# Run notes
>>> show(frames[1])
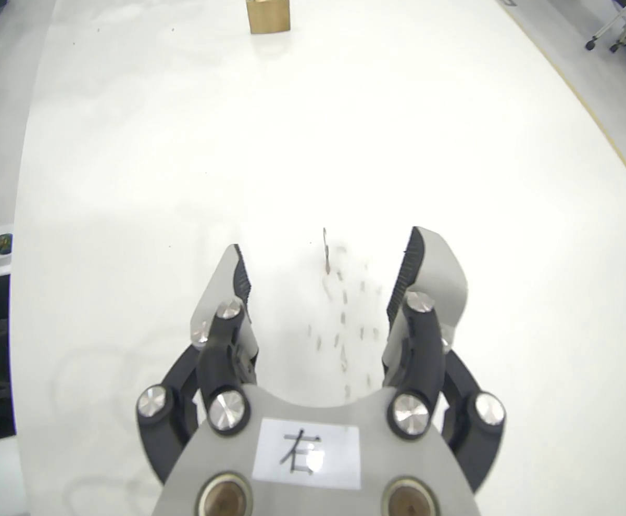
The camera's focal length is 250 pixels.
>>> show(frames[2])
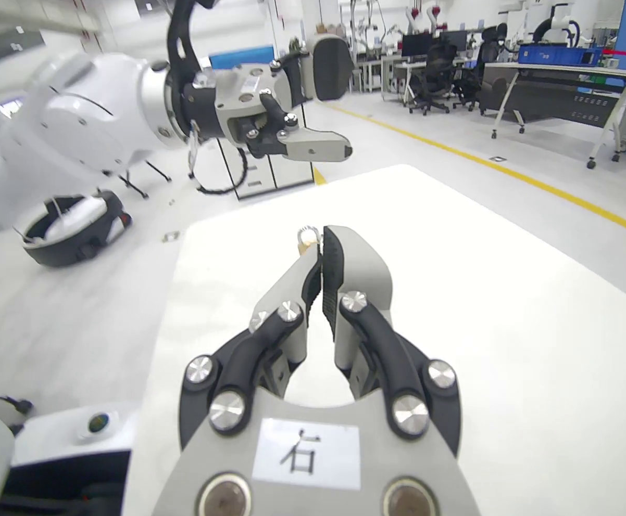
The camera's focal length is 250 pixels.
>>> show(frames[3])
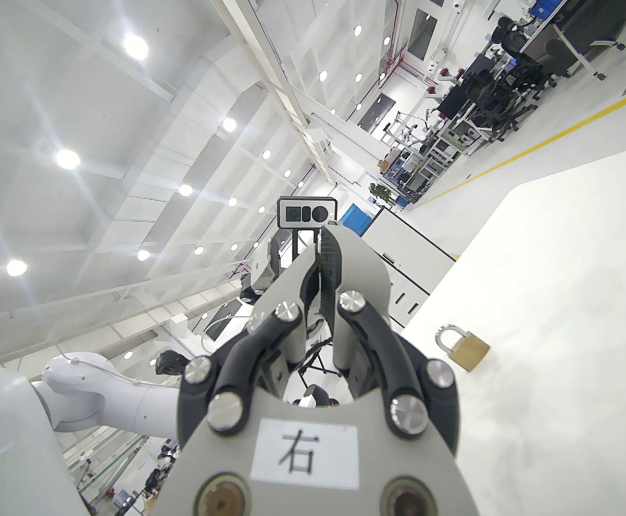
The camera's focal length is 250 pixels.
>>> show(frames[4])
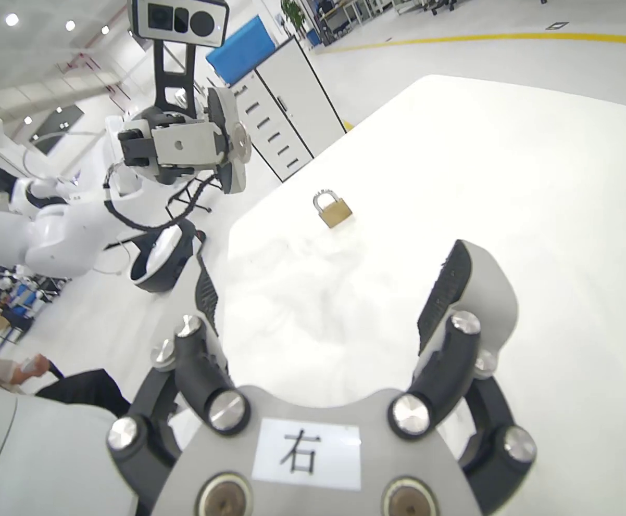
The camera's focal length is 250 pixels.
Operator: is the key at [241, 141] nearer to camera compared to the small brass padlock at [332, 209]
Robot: yes
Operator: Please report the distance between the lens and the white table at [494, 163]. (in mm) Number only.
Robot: 281
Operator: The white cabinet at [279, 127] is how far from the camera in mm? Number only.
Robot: 2015
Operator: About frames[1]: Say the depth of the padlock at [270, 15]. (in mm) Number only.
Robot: 230
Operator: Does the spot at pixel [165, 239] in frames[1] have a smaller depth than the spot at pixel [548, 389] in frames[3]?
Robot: yes
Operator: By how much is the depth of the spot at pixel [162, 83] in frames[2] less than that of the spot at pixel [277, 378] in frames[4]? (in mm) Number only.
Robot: 110
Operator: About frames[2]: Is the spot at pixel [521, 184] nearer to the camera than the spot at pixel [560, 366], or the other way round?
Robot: spot at pixel [560, 366]
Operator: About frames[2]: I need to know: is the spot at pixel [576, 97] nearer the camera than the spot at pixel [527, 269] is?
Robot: no
